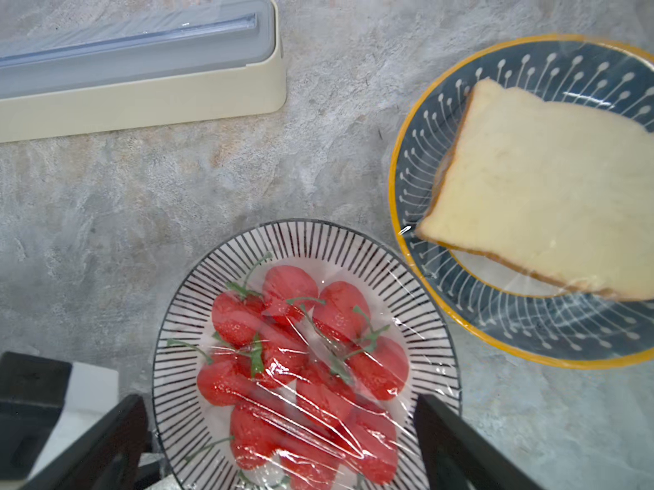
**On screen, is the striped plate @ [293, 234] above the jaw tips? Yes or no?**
Yes

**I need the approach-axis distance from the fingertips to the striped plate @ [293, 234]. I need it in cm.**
12.8 centimetres

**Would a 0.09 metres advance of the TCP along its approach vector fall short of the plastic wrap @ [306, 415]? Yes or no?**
No

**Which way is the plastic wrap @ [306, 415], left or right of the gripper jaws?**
Right

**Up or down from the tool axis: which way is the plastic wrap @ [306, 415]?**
Down

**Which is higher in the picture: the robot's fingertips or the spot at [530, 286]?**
The spot at [530, 286]

